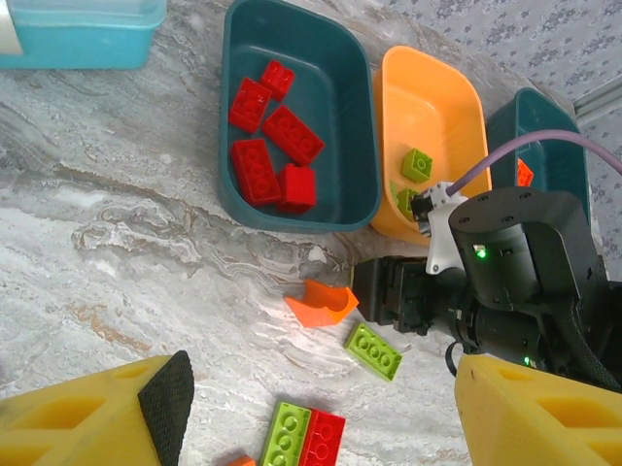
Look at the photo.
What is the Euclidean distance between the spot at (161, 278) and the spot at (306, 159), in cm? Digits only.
18.8
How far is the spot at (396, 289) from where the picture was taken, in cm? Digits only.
32.1
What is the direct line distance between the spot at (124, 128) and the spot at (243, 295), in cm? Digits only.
19.1
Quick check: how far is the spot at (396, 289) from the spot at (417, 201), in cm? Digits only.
8.2
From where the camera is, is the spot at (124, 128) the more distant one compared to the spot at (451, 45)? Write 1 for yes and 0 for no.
0
